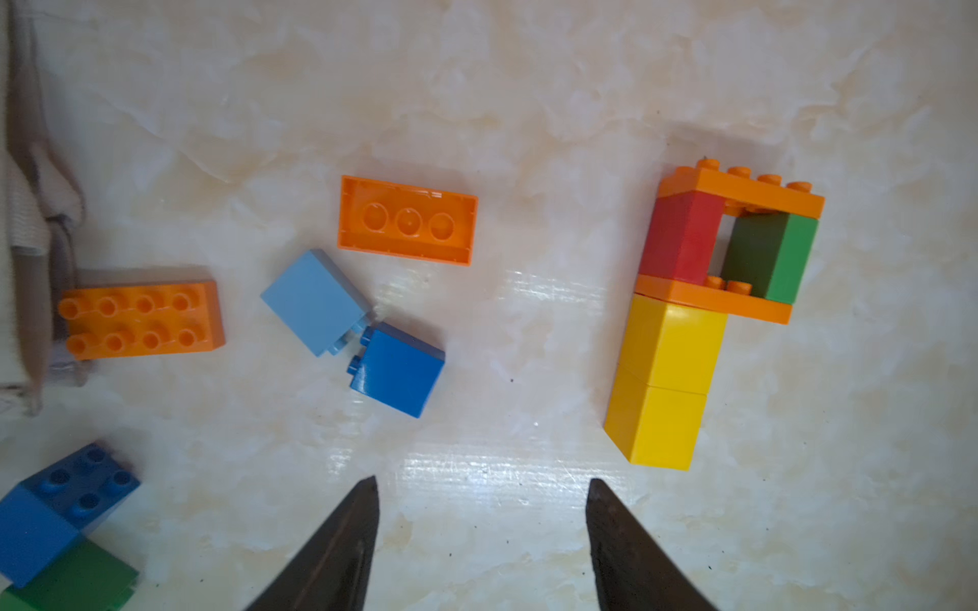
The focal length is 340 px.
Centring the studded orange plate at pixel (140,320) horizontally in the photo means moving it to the right.
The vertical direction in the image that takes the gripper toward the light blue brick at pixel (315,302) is up.
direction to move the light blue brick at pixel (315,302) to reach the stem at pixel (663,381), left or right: right
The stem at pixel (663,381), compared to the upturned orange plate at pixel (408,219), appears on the right side in the image.
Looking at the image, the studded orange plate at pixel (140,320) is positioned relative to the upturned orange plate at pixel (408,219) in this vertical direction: down.
